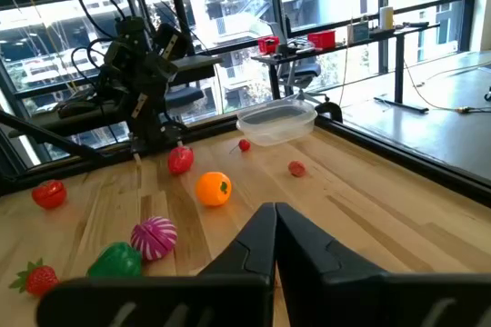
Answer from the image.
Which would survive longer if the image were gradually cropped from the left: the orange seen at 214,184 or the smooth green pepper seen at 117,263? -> The orange
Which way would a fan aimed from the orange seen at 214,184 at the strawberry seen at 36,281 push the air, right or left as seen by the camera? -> Left
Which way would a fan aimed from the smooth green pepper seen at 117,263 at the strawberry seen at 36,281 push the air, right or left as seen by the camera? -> Left
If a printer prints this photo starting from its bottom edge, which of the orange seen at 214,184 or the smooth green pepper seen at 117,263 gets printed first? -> The smooth green pepper
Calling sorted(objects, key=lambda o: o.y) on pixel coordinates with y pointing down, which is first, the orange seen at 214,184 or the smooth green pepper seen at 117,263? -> The orange
